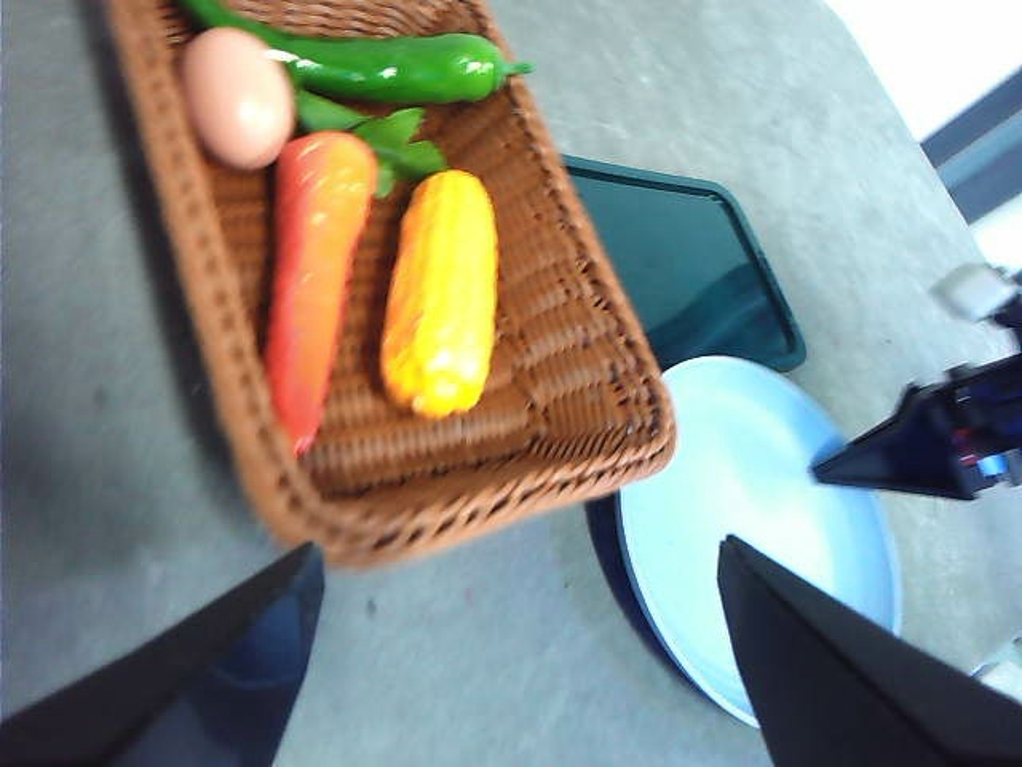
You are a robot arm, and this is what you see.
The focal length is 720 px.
| the corn real width | 2 inches |
| closer to camera (the basket vs the carrot) | the basket |
